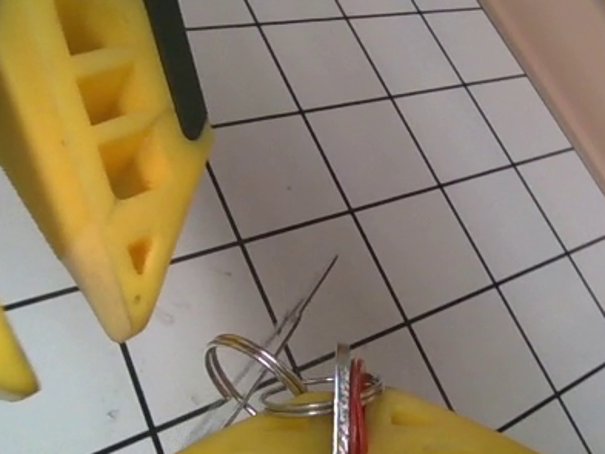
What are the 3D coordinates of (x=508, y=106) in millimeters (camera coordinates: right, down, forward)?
(220, -128, 631)

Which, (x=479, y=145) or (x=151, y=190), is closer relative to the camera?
(x=151, y=190)

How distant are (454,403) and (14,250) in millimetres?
321

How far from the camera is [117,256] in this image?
0.335ft

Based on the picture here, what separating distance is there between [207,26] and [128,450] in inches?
13.71

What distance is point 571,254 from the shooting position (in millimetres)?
565

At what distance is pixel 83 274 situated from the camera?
11.4cm

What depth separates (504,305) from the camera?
1.668ft

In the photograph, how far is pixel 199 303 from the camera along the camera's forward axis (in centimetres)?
41.6

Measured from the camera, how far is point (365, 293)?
466 millimetres

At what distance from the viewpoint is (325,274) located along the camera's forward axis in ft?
1.513

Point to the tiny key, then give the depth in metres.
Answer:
[362, 433], 0.076 metres

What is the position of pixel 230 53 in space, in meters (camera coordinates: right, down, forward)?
(-0.063, -0.151, 0.526)

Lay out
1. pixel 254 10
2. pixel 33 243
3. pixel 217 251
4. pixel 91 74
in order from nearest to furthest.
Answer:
pixel 91 74
pixel 33 243
pixel 217 251
pixel 254 10

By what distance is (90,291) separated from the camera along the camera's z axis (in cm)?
11.5

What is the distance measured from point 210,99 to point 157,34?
0.400 metres

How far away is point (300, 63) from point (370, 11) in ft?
0.412

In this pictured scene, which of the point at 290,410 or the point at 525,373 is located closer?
the point at 290,410
